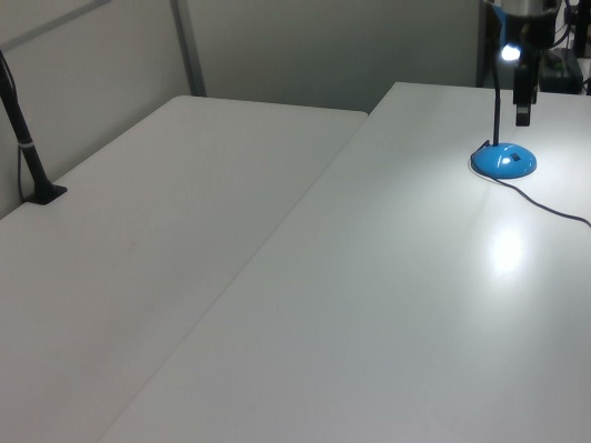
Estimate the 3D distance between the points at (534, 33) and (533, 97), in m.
0.152
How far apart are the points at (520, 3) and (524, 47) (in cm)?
6.5
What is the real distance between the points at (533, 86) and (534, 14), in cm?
10.5
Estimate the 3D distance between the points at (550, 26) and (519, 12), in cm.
5.5
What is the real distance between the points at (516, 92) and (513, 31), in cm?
8.9
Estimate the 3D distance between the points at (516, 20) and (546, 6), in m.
0.051
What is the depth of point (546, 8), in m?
0.975
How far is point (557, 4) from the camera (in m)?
0.982
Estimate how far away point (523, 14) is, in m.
0.994
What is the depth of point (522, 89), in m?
1.020
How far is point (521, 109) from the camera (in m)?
1.056
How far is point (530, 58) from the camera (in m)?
1.022
